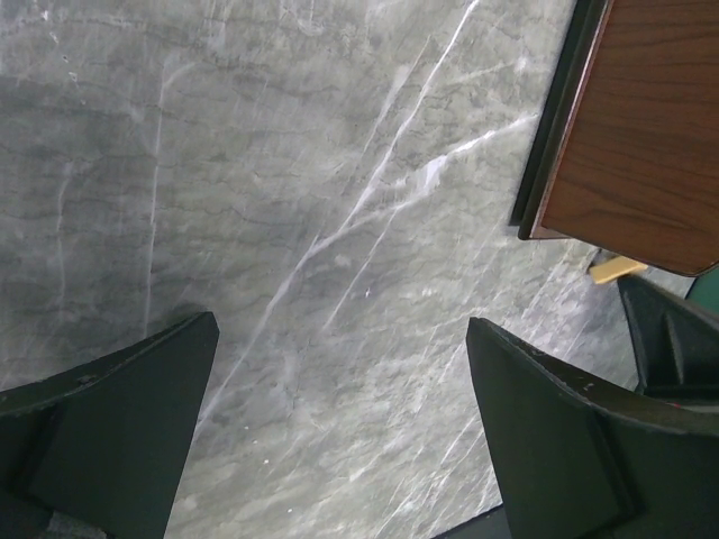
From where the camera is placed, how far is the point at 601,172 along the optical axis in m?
0.20

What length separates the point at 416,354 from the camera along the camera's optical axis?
0.24 metres

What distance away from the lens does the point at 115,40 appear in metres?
0.11

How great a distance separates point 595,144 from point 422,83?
3.53 inches

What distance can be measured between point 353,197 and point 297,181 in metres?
0.03

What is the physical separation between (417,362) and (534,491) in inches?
5.80

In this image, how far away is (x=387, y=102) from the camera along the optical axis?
16.3 centimetres

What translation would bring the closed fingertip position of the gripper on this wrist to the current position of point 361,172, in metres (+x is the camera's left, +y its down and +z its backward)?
(-0.007, -0.056, -0.019)

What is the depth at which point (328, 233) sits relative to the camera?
170 mm

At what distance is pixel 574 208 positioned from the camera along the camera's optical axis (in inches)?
8.06

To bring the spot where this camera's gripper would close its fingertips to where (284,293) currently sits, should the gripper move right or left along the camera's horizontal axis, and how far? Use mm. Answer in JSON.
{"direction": "left", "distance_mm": 22}

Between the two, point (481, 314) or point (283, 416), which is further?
point (481, 314)

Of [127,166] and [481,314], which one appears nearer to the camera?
[127,166]

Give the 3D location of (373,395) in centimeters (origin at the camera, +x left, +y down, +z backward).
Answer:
(-0.8, 6.4, -22.8)

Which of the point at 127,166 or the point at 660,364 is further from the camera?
the point at 660,364

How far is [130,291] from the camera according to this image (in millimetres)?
133

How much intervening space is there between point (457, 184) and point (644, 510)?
161 millimetres

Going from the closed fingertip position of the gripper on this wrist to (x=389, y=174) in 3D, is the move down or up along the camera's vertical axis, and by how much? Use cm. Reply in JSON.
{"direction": "up", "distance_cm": 5.7}

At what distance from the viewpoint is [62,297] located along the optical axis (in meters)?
0.12

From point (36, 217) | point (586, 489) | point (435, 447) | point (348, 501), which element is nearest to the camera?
point (586, 489)

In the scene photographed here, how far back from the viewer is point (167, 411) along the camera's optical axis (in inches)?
4.46

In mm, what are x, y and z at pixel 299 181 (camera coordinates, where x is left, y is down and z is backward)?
(20, -32, -154)

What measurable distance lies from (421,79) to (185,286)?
11.6cm

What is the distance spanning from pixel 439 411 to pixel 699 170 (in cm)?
18.6

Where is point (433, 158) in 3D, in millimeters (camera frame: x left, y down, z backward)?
(-32, -49, -188)

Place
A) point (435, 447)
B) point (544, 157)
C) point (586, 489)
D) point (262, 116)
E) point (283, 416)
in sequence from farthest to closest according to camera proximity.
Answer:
point (435, 447), point (544, 157), point (283, 416), point (262, 116), point (586, 489)

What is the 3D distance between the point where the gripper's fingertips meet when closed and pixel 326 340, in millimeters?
45
